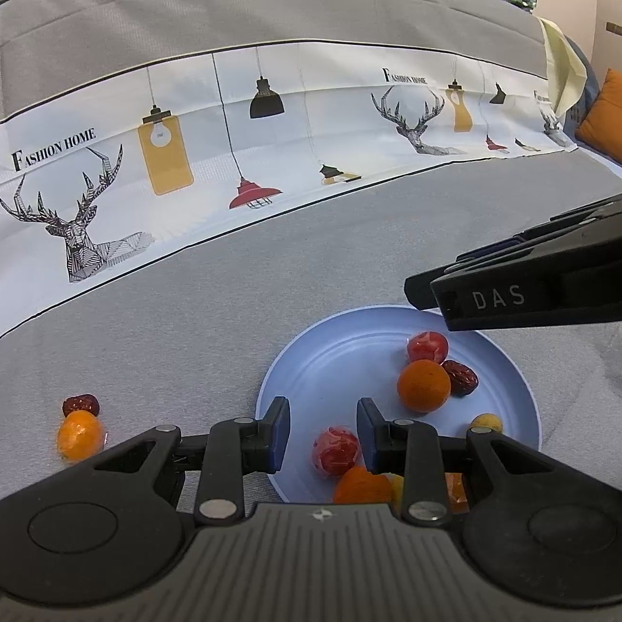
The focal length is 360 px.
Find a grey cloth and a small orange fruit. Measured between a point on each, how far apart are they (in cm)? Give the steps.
Grey cloth: at (180, 342), depth ≈ 30.2 cm
Small orange fruit: at (424, 387), depth ≈ 24.1 cm
Gap across the image ≈ 20.2 cm
Depth gap = 30.2 - 24.1 = 6.1 cm
Total distance = √(gap across the image² + depth gap²) = √(20.2² + 6.1²) = 21.1 cm
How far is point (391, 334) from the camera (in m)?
0.299
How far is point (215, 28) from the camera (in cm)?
37.7
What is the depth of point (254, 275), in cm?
36.7
